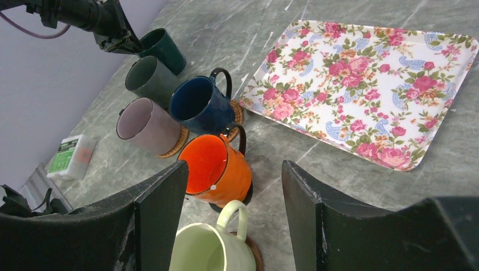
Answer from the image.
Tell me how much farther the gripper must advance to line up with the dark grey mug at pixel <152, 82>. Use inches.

12.1

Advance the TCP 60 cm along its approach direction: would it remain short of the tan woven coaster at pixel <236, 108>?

no

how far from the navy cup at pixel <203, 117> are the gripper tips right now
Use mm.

248

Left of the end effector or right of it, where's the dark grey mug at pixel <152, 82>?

left

